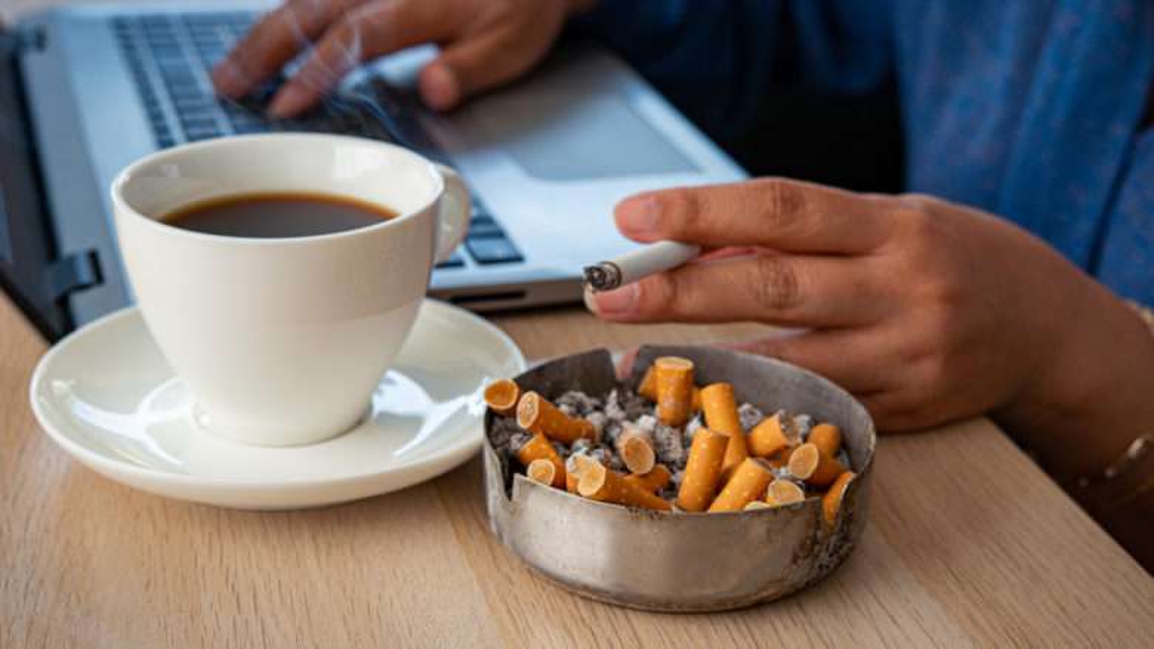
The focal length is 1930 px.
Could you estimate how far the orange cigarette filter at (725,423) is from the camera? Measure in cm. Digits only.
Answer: 50.6
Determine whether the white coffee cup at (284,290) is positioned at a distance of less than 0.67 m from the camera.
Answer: Yep
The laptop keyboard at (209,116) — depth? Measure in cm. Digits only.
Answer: 80.0
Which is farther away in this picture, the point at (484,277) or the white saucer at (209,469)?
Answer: point at (484,277)
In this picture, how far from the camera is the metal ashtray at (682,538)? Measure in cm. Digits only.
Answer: 46.1
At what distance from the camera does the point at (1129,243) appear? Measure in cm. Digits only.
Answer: 79.8
